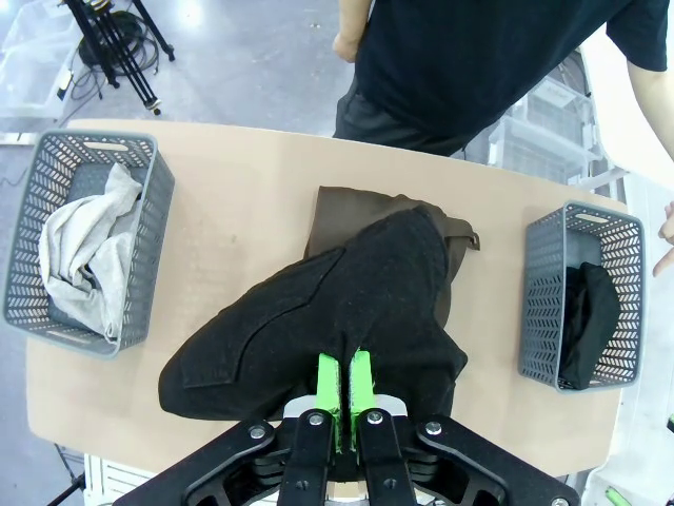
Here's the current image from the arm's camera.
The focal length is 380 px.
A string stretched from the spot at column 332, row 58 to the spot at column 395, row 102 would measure 111.8cm.
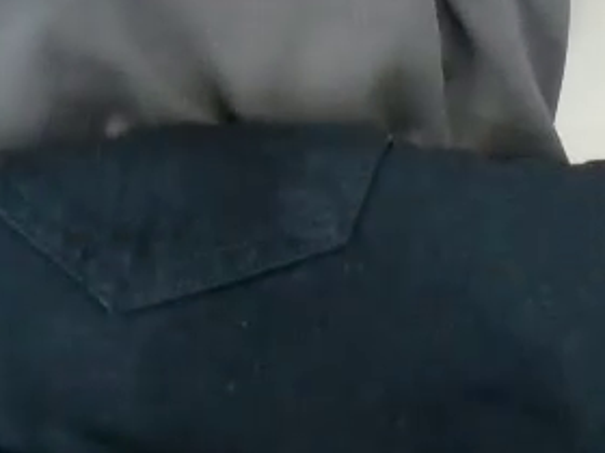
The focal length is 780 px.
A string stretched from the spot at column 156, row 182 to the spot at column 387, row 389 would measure 8.3cm.
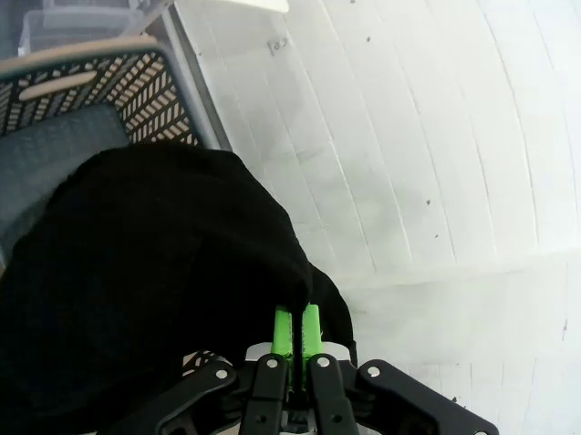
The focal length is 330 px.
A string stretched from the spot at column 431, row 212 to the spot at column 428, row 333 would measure 67.2cm.
